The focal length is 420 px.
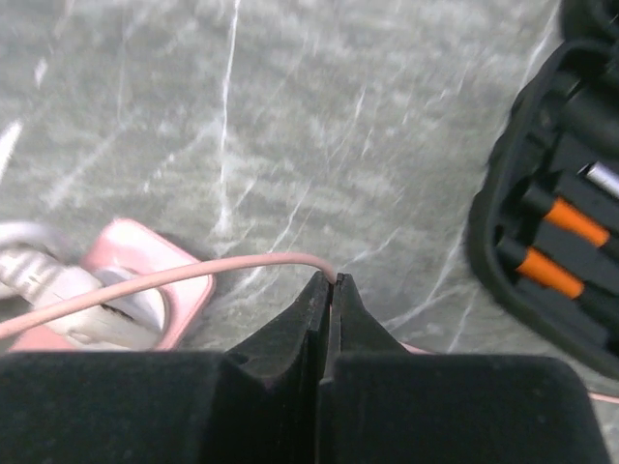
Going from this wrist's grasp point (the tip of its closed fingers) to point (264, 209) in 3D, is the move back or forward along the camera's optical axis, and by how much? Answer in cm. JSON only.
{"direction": "forward", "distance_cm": 4.6}

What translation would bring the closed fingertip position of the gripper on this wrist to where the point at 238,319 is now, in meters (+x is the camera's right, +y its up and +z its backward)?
(-0.039, -0.020, -0.037)

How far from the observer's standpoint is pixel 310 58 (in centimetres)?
20.9

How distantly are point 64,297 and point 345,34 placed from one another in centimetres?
17.3

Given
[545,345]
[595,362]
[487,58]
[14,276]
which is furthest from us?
[487,58]

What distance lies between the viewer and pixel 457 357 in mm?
32

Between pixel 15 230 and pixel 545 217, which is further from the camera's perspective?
pixel 545 217

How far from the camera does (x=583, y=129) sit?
0.692ft

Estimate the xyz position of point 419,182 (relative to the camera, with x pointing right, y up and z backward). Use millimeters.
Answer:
(56, 25, -207)

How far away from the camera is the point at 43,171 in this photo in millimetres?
185

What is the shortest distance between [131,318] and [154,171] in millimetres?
75

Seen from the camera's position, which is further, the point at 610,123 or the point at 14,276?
the point at 610,123

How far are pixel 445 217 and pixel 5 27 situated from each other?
0.705 feet

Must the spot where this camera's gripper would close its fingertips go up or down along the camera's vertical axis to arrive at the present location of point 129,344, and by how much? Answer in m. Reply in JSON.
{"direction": "down", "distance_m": 0.019}

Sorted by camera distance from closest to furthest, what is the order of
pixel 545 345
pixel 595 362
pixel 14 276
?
pixel 14 276
pixel 595 362
pixel 545 345

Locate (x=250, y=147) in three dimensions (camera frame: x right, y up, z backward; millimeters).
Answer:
(-27, 39, -198)

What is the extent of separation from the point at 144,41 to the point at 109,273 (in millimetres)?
114

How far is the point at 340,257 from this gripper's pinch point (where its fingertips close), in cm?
4.8

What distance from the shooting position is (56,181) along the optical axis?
7.27 inches

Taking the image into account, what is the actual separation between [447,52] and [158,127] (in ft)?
0.503

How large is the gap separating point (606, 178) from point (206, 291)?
192mm

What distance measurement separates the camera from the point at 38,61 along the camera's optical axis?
191 millimetres

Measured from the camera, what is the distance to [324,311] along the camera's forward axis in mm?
105

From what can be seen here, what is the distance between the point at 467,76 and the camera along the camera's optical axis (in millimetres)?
221

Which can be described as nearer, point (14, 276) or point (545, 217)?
point (14, 276)

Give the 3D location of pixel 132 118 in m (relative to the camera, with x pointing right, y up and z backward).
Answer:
(-0.078, 0.050, -0.193)

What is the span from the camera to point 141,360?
1.36 inches
